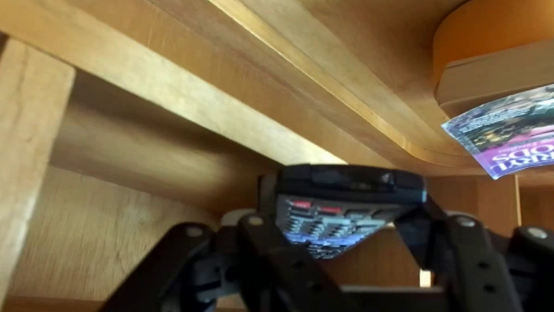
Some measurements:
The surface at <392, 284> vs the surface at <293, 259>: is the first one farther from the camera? Yep
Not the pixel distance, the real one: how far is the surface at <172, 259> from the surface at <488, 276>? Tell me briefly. Close to 0.076 metres.
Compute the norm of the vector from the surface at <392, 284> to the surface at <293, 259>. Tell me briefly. Estimated: 0.224 metres.
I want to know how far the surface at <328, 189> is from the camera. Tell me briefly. I'd estimate 0.133 metres.
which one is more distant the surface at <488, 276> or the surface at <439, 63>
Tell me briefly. The surface at <439, 63> is the more distant one.
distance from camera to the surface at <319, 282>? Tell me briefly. 0.089 metres or so.
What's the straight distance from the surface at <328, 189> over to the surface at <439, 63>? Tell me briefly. Roughly 0.222 metres in a straight line.
